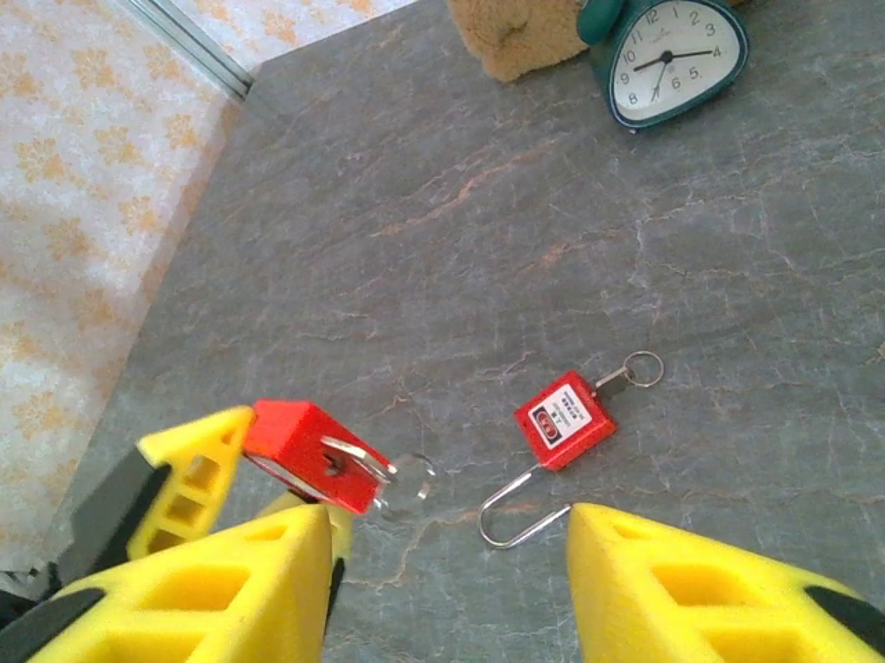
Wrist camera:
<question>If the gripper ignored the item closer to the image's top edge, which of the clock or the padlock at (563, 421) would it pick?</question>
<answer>The padlock</answer>
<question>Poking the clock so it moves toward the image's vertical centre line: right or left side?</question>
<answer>Right</answer>
